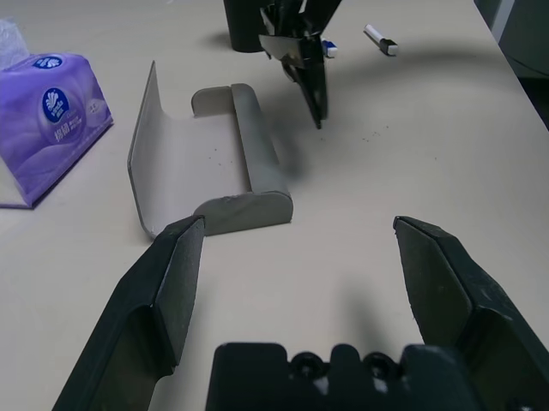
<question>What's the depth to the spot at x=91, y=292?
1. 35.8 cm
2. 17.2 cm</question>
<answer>2. 17.2 cm</answer>
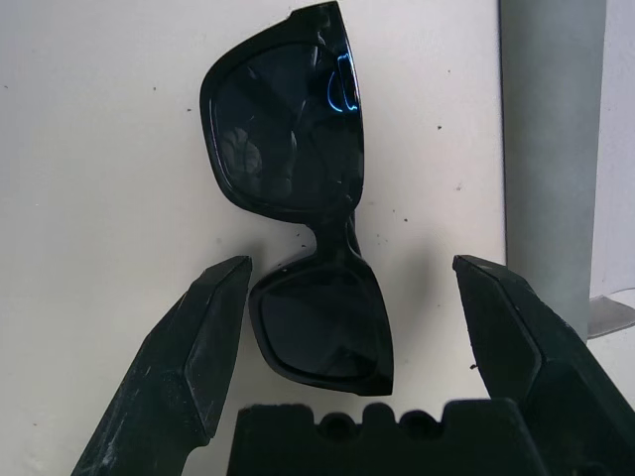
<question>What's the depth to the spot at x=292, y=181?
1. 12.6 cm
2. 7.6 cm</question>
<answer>1. 12.6 cm</answer>
